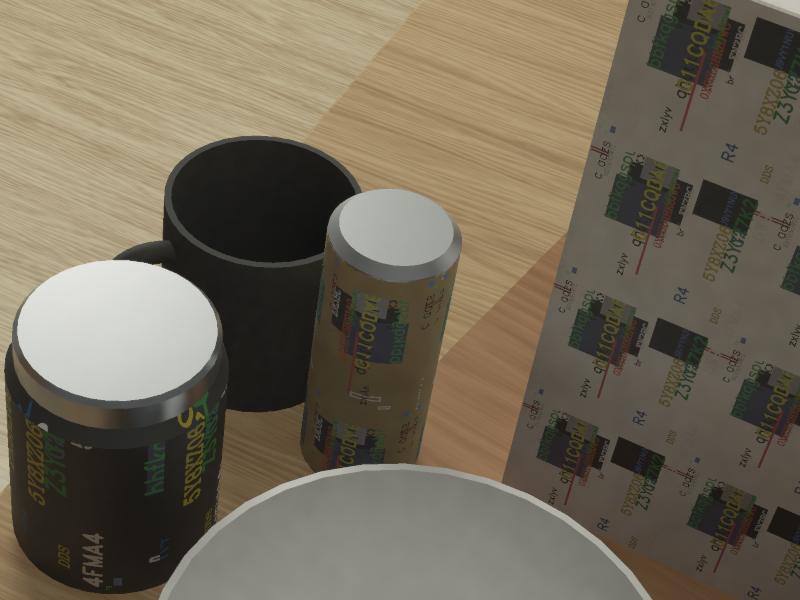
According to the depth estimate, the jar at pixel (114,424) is 60 cm from the camera.
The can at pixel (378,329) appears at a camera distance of 65 cm.
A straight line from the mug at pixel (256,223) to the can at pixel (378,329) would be 15 cm long.
